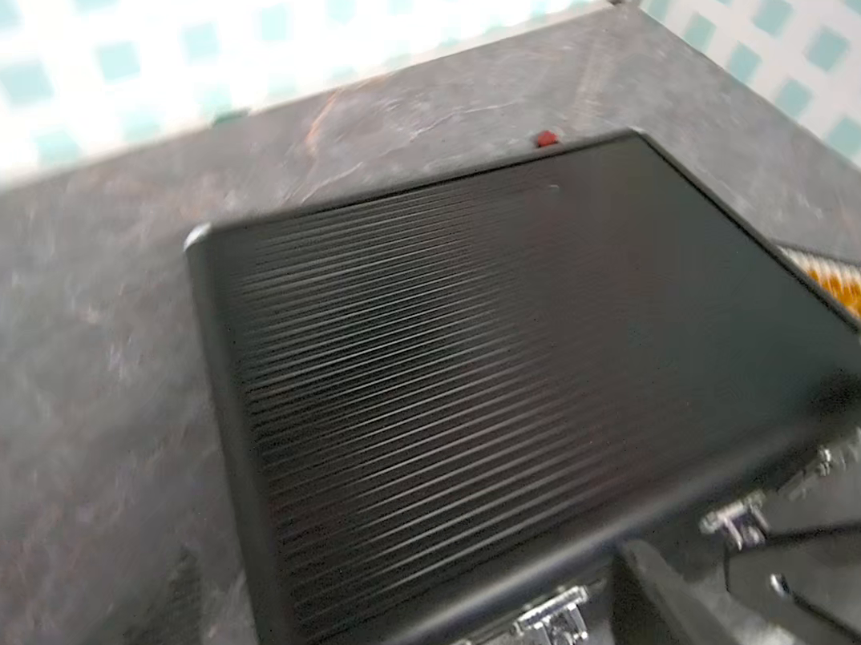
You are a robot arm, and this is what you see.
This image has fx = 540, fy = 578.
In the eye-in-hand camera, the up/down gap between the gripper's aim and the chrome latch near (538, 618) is 0.12 meters down.
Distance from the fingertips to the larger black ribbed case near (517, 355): 0.16 meters.
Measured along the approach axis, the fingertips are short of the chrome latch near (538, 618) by 0.07 meters.
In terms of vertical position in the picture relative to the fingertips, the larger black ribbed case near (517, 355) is further up.
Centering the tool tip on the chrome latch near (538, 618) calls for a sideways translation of 0.05 meters to the right.
